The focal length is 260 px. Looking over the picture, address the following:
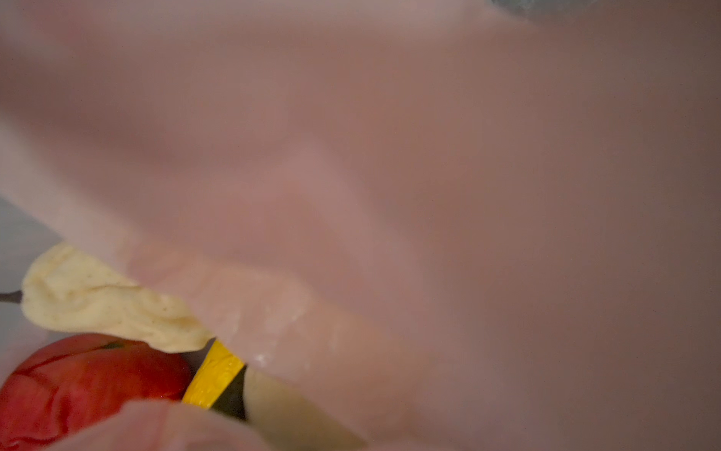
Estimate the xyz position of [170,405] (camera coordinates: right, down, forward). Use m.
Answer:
(-0.055, 0.048, 0.071)

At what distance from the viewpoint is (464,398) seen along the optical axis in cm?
7.8

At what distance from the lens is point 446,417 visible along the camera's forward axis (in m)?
0.087

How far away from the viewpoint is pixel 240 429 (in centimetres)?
7.1

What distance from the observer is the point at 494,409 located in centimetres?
11.4

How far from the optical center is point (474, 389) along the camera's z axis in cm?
11.5

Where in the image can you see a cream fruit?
(102, 311)

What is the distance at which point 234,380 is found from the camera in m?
0.085

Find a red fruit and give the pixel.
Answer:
(86, 381)

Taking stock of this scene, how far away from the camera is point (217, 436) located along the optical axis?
0.069 meters

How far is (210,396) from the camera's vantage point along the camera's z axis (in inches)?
3.34

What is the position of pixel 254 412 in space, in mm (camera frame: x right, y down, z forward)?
(-31, 51, 73)
